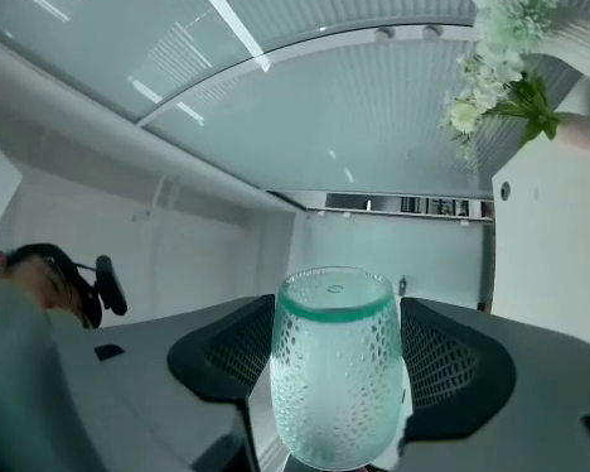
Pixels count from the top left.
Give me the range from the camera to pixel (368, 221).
The camera is separated from pixel (368, 221) by 2.10 m.
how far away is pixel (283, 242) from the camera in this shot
Pixel (283, 242) appears at a camera distance of 2.68 m.
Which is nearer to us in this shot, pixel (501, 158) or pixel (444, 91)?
Comparing how far pixel (501, 158) and pixel (444, 91) are from the camera, the nearer is pixel (444, 91).
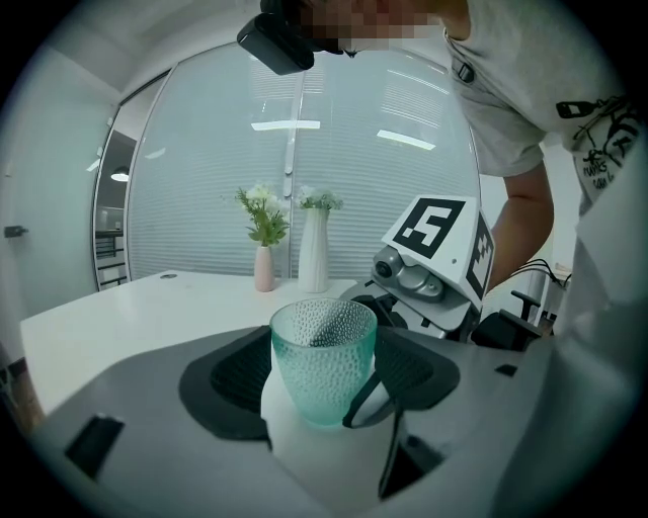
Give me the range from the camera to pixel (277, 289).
The camera is separated from pixel (277, 289) by 0.43 m.
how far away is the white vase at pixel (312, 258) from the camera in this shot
The white vase at pixel (312, 258) appears at a camera distance of 0.42 m.
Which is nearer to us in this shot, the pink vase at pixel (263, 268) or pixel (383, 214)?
Comparing how far the pink vase at pixel (263, 268) and pixel (383, 214) are from the camera, the nearer is the pink vase at pixel (263, 268).
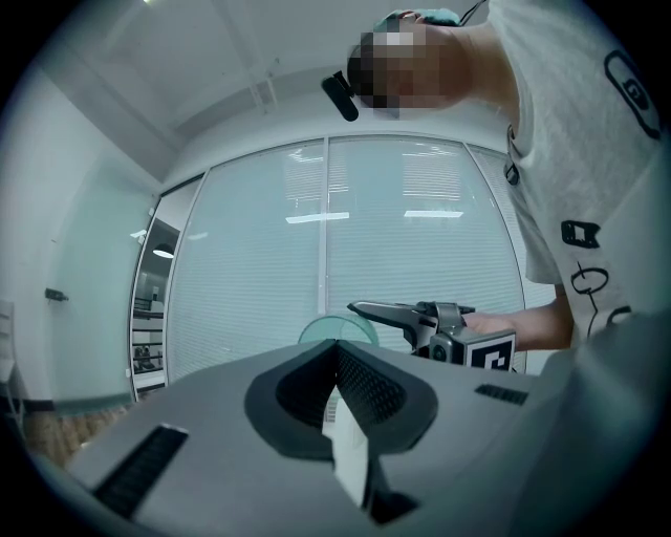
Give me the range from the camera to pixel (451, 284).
The camera is separated from pixel (451, 284) by 0.63 m.
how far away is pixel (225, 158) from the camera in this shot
Pixel (225, 158) appears at a camera distance of 1.04 m.
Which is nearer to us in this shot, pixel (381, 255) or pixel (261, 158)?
Comparing how far pixel (381, 255) and pixel (261, 158) are from the camera, the nearer is pixel (381, 255).
